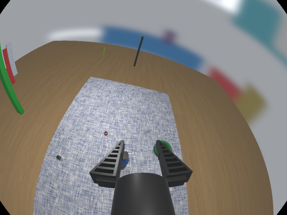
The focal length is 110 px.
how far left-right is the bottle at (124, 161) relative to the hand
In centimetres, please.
5.6 centimetres left to line up with the bottle at (124, 161).
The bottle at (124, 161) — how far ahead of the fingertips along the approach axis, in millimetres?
That'd be 132 millimetres.
